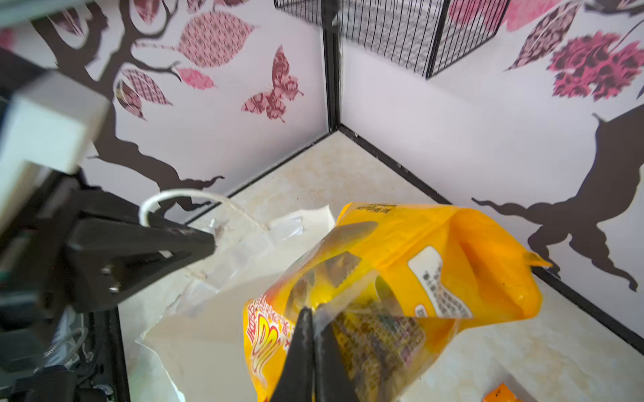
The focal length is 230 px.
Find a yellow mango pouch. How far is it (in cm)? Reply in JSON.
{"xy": [412, 274], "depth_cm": 10.6}
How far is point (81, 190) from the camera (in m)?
0.15
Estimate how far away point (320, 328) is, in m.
0.08
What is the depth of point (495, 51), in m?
0.36
